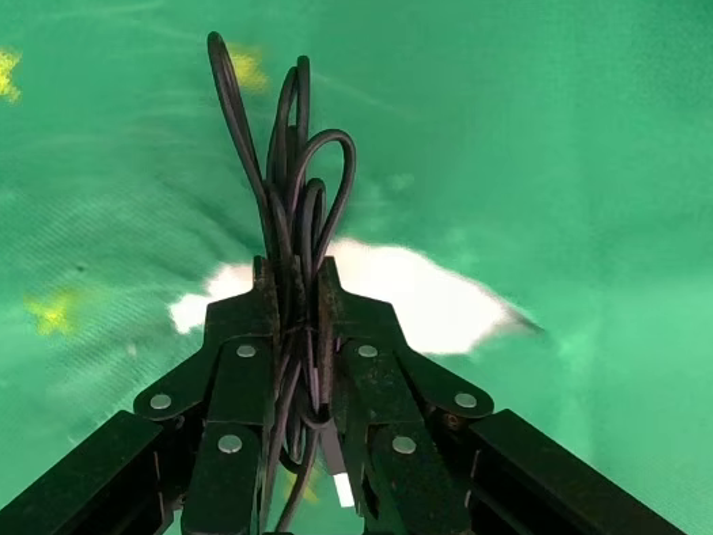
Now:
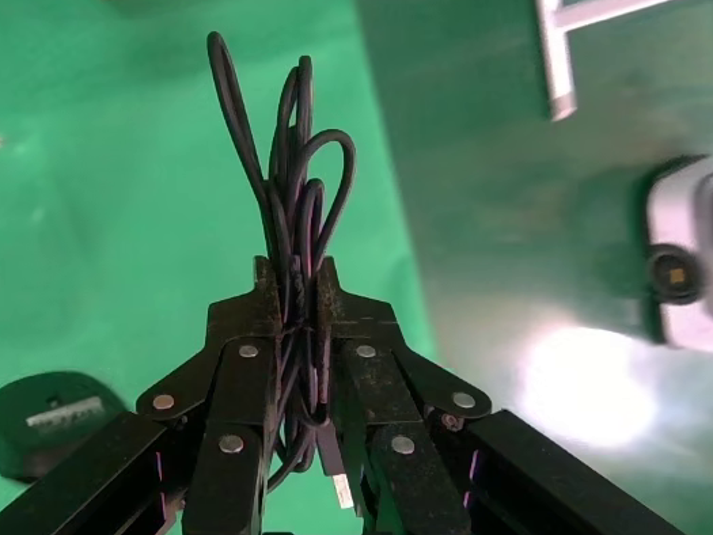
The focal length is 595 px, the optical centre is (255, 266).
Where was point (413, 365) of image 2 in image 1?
on the gripper
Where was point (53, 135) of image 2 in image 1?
[616, 324]
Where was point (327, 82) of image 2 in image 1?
out of view
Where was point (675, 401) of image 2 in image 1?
out of view
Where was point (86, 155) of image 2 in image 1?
[662, 369]
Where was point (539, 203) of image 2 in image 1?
out of view
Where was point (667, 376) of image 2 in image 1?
out of view
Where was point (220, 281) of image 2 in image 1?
out of view
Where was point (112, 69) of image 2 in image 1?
out of view
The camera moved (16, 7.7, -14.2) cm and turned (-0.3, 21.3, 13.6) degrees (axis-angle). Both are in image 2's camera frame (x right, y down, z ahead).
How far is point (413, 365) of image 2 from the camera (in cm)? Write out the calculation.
Same point in image 1: it moves with the camera, so can't triangulate
Estimated depth ~ 10.9 cm
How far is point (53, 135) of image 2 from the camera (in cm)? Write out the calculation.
Same point in image 1: (616, 324)
Lens distortion: small
Corrected for the turn = (616, 324) rotated by (0.3, -21.3, -13.6) degrees = (363, 262)
Parallax in x = 363 - 53 = 310 px
Pixels from centre = 363 - 255 = 108 px
Depth = (focal length * move right - pixels from centre * move ahead) / parallax = (595 * 16 - 108 * (-14.2)) / 310 = (9520 - (-1533.6)) / 310 = 11053.6 / 310 = 35.7 cm
